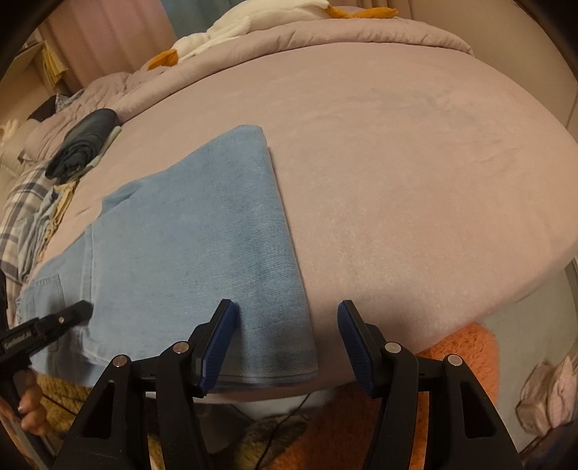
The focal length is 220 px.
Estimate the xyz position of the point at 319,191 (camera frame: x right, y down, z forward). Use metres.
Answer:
(0.021, -0.040, 0.150)

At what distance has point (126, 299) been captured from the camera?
13.6 cm

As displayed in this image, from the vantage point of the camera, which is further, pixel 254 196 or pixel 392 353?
pixel 254 196

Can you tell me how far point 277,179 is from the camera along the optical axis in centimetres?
16.6

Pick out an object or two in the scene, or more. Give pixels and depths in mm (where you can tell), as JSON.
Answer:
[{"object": "dark folded garment", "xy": [86, 141]}, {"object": "plush toy", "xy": [231, 32]}, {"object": "jeans", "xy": [202, 246], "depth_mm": 135}]

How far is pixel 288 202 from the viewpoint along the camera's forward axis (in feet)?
0.497

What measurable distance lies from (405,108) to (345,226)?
179mm

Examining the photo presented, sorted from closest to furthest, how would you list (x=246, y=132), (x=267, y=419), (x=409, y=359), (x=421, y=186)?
(x=409, y=359)
(x=421, y=186)
(x=246, y=132)
(x=267, y=419)

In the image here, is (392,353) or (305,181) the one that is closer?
(392,353)

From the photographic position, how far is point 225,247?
129 millimetres

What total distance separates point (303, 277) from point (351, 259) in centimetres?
2.9

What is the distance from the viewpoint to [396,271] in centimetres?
11.2

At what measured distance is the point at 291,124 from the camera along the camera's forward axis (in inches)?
8.06

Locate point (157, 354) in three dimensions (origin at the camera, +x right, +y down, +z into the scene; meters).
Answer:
(-0.084, 0.068, 0.113)

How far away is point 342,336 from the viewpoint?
0.097 meters

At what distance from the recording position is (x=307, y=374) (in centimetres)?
9.2

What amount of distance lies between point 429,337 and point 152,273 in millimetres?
179

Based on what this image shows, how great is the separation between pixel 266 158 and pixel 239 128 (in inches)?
1.70
